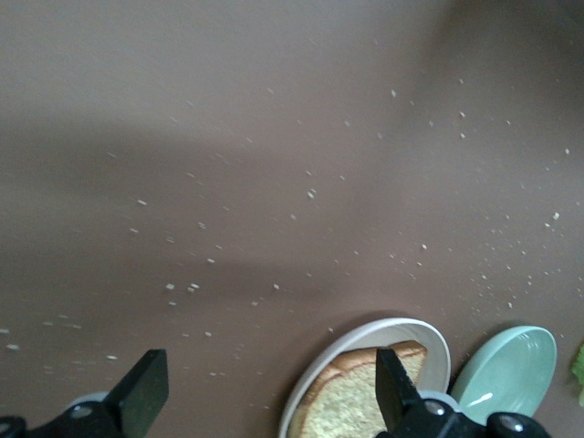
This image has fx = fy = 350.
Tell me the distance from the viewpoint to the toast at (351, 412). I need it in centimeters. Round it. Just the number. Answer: 34
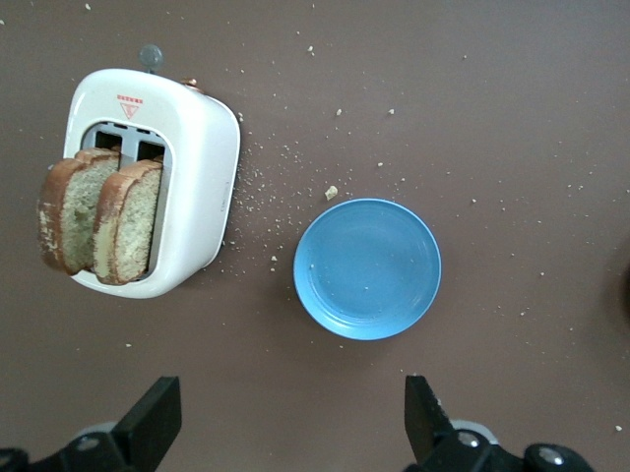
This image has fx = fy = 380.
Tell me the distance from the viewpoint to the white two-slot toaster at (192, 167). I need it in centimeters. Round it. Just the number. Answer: 36
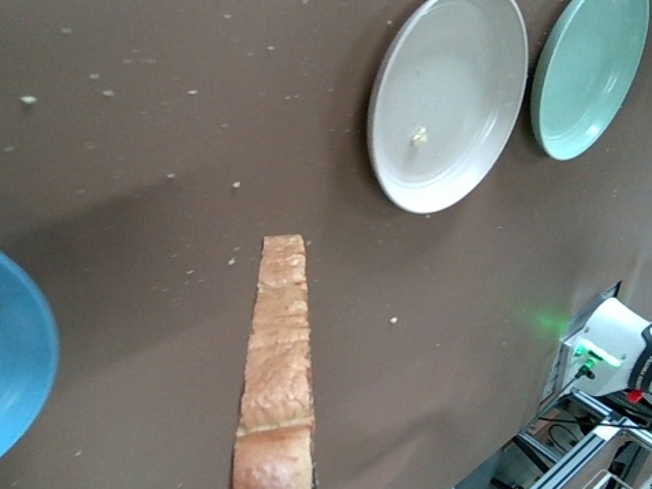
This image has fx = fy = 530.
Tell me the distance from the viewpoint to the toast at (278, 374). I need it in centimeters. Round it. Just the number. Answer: 14
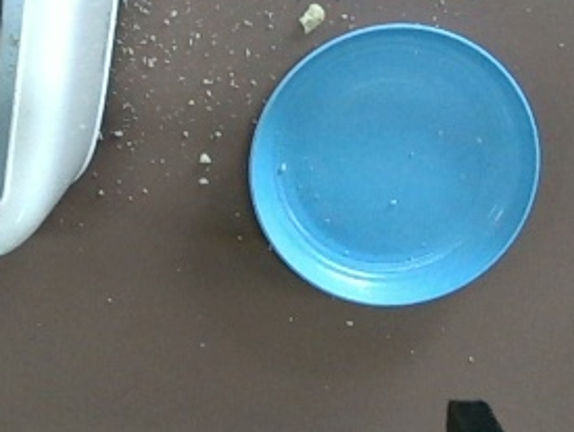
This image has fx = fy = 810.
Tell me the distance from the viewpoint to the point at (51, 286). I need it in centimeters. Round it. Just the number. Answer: 58
